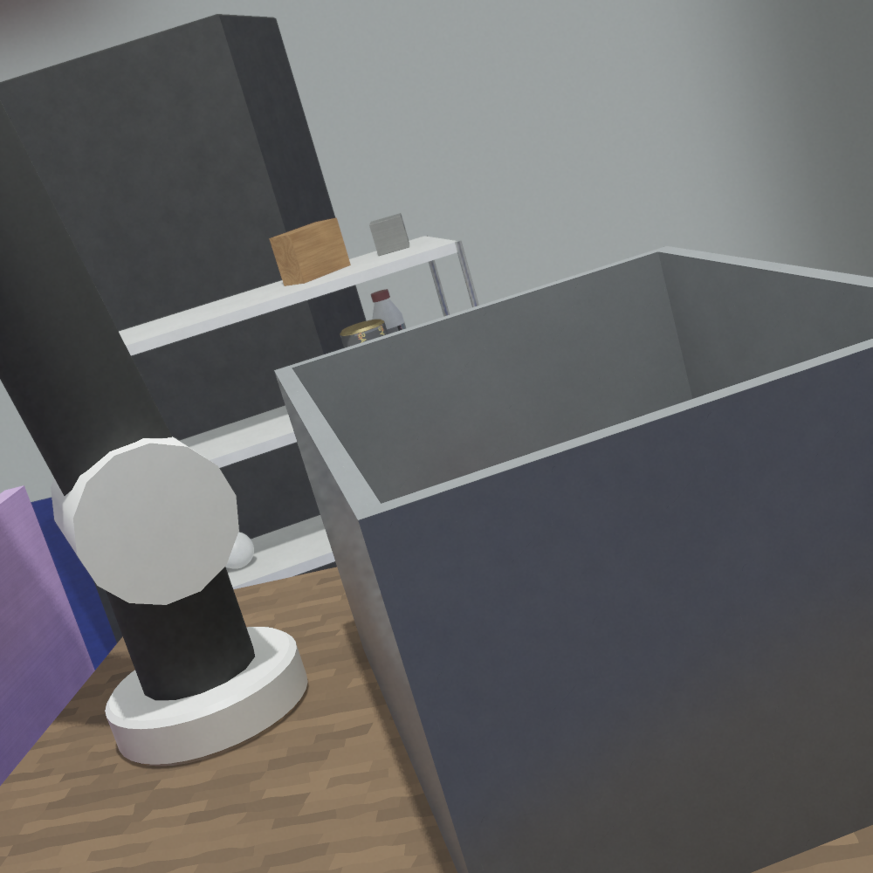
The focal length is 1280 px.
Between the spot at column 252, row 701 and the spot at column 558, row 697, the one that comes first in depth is the spot at column 558, row 697.
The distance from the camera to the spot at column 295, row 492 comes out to 290.7 cm.
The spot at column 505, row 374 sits 92.2 cm from the camera.
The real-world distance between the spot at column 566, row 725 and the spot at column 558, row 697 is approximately 1.3 cm.
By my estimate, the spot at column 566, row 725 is 55.4 cm from the camera.
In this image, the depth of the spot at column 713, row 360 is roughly 89.0 cm.
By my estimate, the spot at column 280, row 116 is 290.0 cm from the camera.
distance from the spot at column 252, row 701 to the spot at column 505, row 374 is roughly 28.8 cm
